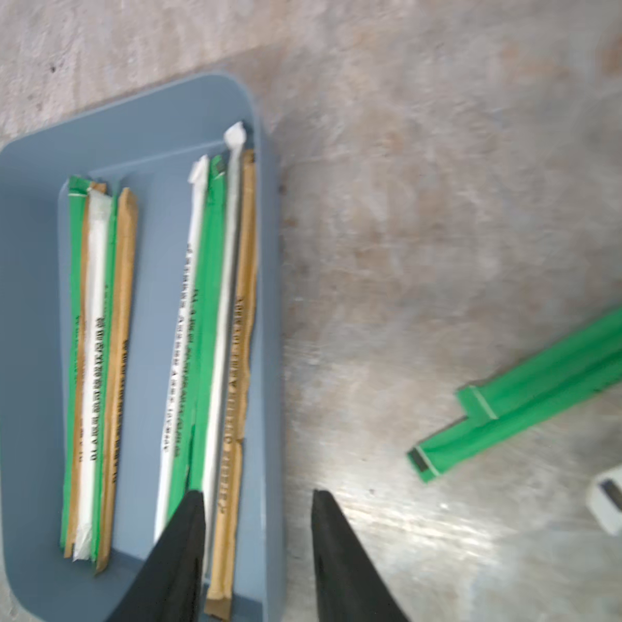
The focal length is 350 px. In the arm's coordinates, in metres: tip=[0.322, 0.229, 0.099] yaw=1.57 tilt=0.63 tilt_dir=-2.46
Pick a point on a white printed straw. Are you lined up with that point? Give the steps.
White printed straw: at (198, 173)
Spot straight below the gripper: (339, 423)
Gap right in the picture ≈ -0.076 m
Gap up in the picture ≈ 0.122 m
Picture right, in the arm's axes = (cos(yaw), sin(yaw)) = (cos(1.57), sin(1.57)) = (0.001, 1.000)
Picture up, in the arm's axes = (-sin(yaw), cos(yaw)) = (-1.000, 0.001)
Move = gap right × picture right + gap up × picture up = -0.076 × (0.001, 1.000) + 0.122 × (-1.000, 0.001) = (-0.122, -0.076) m
Goal = tip + move = (0.322, 0.229) + (-0.122, -0.076) = (0.200, 0.153) m
Distance to move = √((-0.122)² + (-0.076)²) = 0.144 m
Lined up (within 0.02 m)? 0.144 ≥ 0.02, so no
